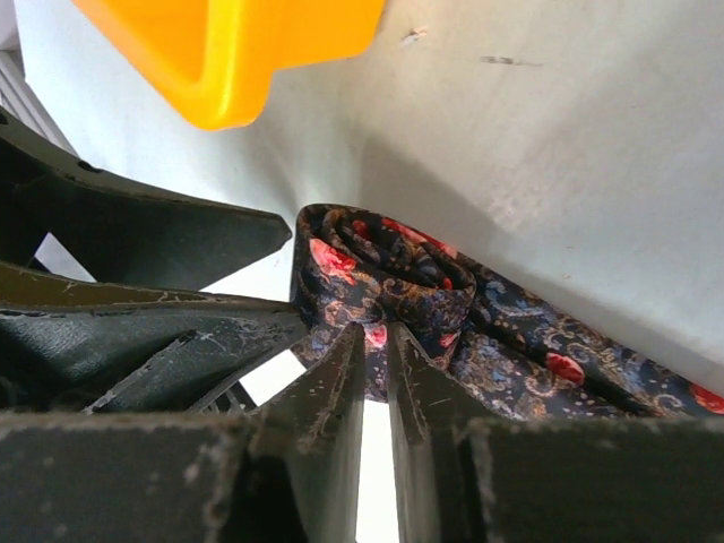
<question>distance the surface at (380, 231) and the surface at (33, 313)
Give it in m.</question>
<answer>About 0.101 m apart.</answer>
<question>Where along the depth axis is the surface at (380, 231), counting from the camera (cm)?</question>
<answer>16.5 cm, roughly.</answer>
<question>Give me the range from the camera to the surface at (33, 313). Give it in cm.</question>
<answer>Estimated at 12.3 cm.</answer>
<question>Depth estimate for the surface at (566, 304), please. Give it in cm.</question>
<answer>I'd estimate 13.7 cm.</answer>
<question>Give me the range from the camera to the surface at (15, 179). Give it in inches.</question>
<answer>I'd say 7.0 in.</answer>
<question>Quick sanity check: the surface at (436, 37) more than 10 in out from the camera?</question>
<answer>no</answer>
